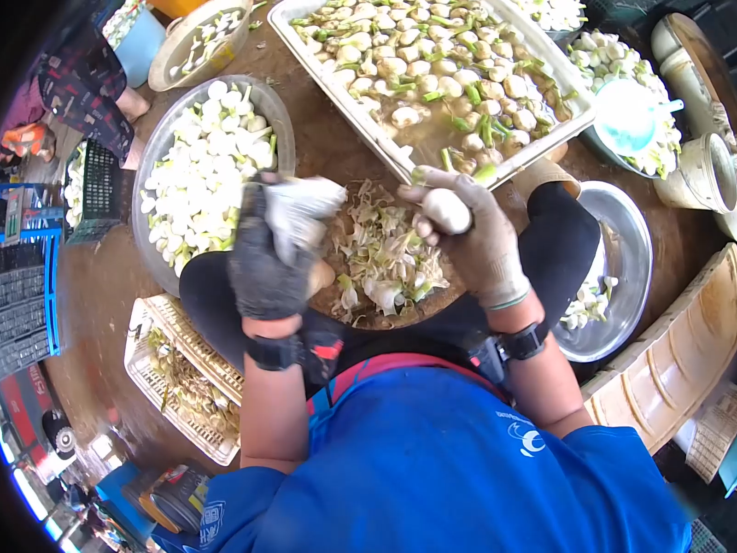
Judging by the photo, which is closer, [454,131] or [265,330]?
[265,330]

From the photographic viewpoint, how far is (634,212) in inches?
22.87

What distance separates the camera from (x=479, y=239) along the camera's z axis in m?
0.243

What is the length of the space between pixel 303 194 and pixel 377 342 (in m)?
0.277

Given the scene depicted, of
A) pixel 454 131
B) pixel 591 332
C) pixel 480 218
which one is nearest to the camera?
pixel 480 218

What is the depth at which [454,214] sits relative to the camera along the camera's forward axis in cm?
24.8

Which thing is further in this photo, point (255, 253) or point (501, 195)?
point (501, 195)

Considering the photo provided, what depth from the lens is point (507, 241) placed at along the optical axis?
24.1 cm

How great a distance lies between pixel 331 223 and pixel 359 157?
22.2 cm

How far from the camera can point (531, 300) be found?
255 mm

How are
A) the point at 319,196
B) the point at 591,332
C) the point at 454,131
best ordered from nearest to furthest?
1. the point at 319,196
2. the point at 454,131
3. the point at 591,332

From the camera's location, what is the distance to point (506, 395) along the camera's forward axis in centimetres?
27.8

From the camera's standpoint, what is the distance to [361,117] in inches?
17.58

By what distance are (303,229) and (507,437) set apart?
0.791 feet

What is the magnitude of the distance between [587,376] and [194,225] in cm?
156.5

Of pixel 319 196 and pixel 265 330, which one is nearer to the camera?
pixel 319 196

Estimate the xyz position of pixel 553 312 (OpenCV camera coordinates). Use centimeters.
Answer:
(29.8, 5.8, 38.3)

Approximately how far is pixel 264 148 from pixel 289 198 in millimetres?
566

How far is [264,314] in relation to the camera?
9.55 inches

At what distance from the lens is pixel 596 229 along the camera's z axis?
360mm

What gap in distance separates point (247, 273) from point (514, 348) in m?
0.274

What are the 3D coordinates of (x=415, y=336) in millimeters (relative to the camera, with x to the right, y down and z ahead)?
(73, 94, 429)

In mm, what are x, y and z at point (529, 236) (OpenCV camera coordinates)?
(285, -75, 442)
